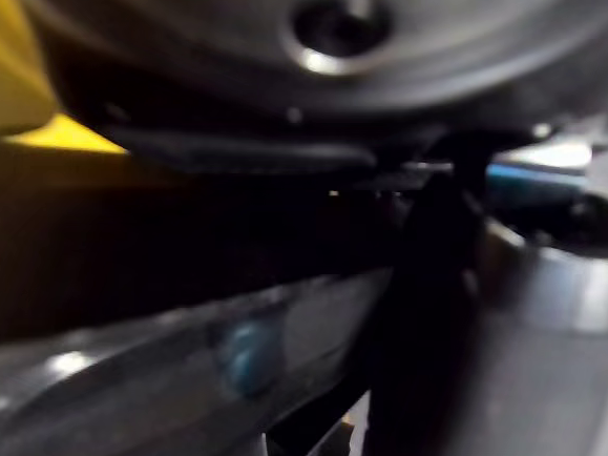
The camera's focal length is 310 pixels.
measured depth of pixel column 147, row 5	0.043 m
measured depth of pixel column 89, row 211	0.065 m
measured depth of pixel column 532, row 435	0.049 m
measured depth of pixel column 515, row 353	0.045 m
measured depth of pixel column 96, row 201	0.067 m
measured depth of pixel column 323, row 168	0.063 m
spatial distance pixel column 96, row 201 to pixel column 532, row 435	0.092 m
